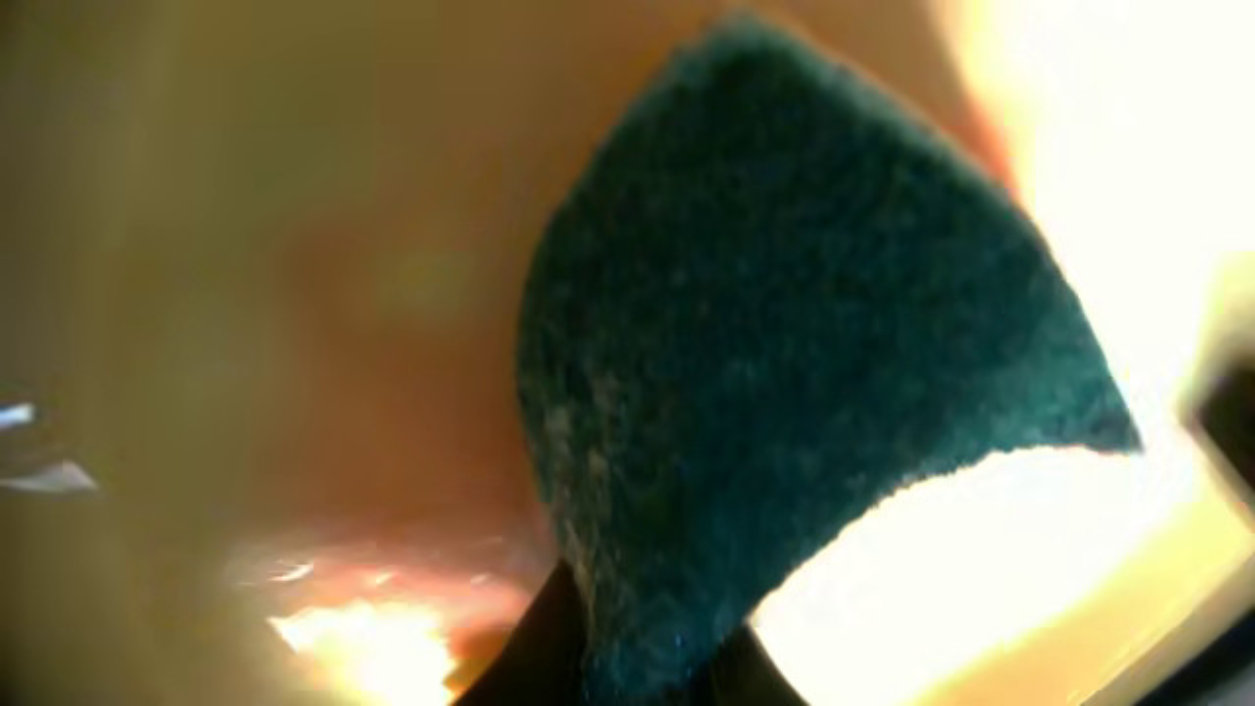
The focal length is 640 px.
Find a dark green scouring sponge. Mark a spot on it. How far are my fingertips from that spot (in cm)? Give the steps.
Where the fingertips would meet: pixel (626, 580), depth ≈ 9.5 cm
Dark green scouring sponge: pixel (804, 330), depth ≈ 7.5 cm
Forward = object depth - fingertip depth = 7.5 - 9.5 = -2.0 cm
Right of the fingertips ≈ 2.1 cm
Down from the fingertips ≈ -3.7 cm
Distance = sqrt(forward^2 + right^2 + down^2) = sqrt((-2.0)^2 + 2.1^2 + (-3.7)^2) = 4.7 cm
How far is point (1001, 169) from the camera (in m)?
0.085
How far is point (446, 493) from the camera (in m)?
0.085
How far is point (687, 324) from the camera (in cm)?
7.5
